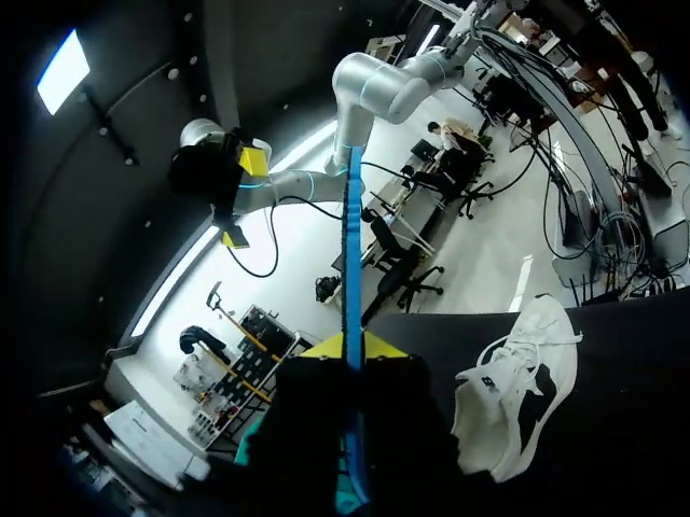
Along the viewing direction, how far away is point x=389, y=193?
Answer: about 3.80 metres
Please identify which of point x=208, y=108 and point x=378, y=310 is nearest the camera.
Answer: point x=208, y=108
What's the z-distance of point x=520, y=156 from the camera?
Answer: about 2.25 metres
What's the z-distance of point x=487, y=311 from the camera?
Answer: about 1.33 metres
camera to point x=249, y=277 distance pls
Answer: about 2.99 metres
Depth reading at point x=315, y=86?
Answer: about 3.43 metres
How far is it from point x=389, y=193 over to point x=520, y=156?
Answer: about 2.27 metres
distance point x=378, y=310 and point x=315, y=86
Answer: about 4.13 metres
